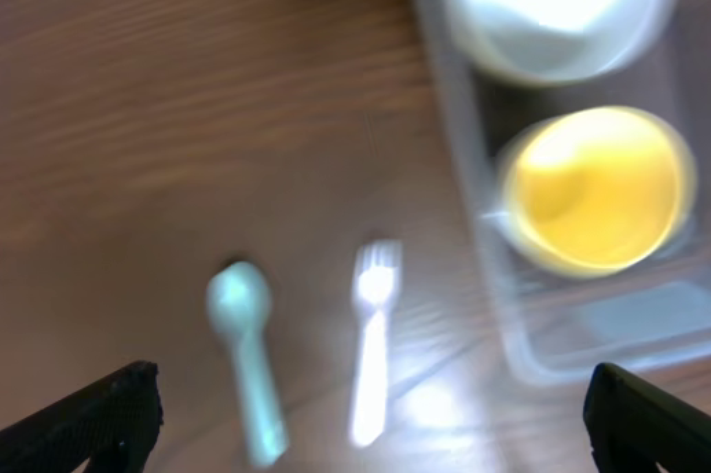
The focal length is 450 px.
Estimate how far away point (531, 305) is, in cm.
33.7
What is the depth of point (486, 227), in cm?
33.0
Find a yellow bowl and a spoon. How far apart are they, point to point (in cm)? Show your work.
Yellow bowl: at (636, 187), depth ≈ 23.1 cm
Spoon: at (239, 301), depth ≈ 33.5 cm
Offset in the image plane ≈ 24.7 cm
Depth offset = 33.5 - 23.1 = 10.4 cm
Straight-line distance = √(offset in the image plane² + depth offset²) = √(24.7² + 10.4²) = 26.8 cm
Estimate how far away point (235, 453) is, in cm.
35.9
